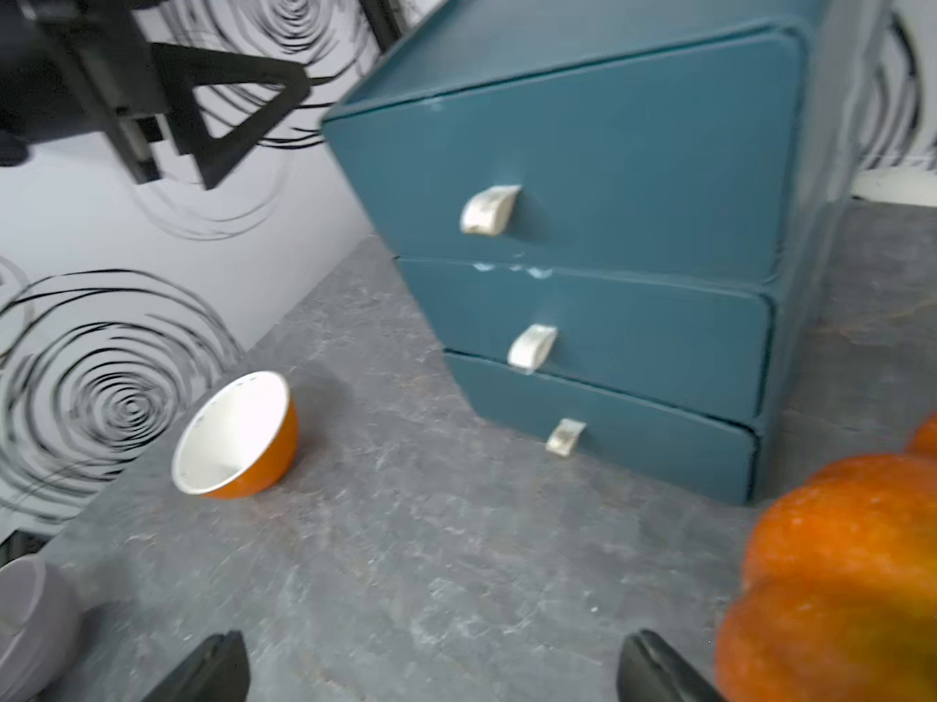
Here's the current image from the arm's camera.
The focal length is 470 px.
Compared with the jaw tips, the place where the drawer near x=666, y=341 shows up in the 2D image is higher.
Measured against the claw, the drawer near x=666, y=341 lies right.
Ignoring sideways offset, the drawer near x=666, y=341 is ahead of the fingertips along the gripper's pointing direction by 12.1 cm.
